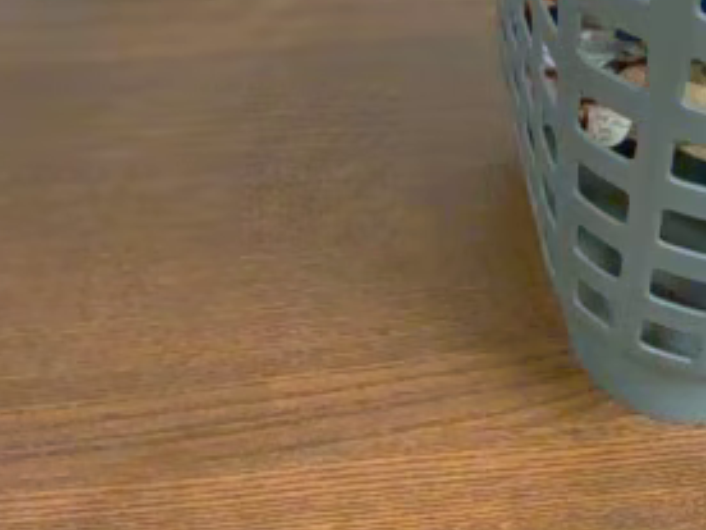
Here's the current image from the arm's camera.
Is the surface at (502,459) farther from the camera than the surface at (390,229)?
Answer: no
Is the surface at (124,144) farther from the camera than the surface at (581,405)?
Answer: yes
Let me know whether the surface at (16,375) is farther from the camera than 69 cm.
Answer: no
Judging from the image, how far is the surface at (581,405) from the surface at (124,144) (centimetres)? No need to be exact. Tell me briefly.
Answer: Measured point to point, the surface at (581,405) and the surface at (124,144) are 26 cm apart.
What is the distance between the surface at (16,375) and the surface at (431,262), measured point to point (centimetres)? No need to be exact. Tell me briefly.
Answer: distance from the surface at (16,375) to the surface at (431,262) is roughly 16 cm
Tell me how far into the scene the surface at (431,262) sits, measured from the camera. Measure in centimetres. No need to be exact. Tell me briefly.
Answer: The camera is separated from the surface at (431,262) by 34 cm.
